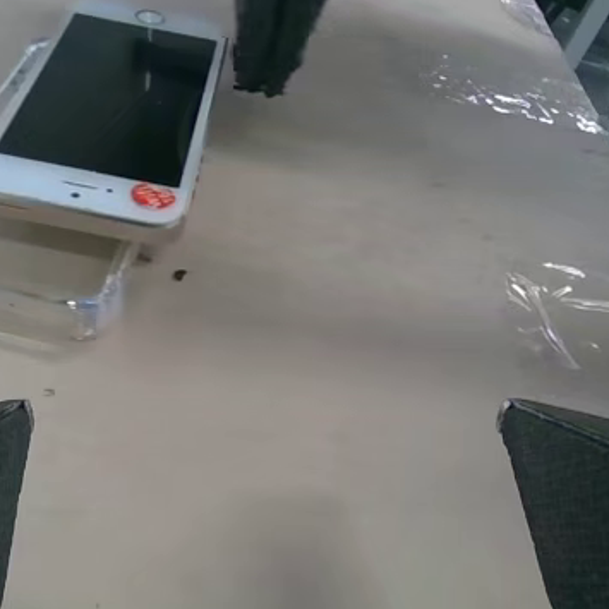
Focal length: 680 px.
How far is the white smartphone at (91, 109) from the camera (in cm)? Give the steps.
Physical size ~ 5.4 cm
Edge pixels: (17, 93), (205, 134)
Apparent size = sqrt((205 - 17)**2 + (134 - 93)**2) = 192 px
Distance from the camera = focal length * physical size / apparent size = 680 * 5.4 / 192 = 19.1 cm
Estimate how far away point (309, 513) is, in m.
0.134
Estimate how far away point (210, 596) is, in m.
0.120
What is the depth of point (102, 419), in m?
0.142
